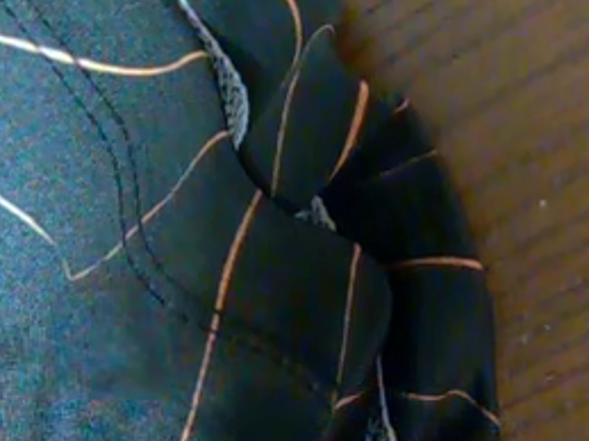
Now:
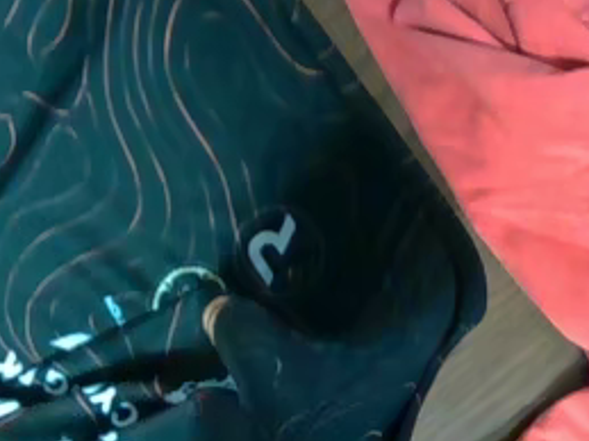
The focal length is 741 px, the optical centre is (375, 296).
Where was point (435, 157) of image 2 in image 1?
out of view
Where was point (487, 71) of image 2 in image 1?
out of view
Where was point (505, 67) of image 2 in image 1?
out of view
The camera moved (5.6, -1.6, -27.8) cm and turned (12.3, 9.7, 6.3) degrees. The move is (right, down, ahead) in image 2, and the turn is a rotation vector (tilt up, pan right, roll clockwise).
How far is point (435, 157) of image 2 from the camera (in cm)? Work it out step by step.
Same point in image 1: out of view, so can't triangulate
Estimated depth ≈ 37.0 cm
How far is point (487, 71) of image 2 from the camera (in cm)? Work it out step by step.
Same point in image 1: out of view, so can't triangulate
Estimated depth ≈ 34.7 cm
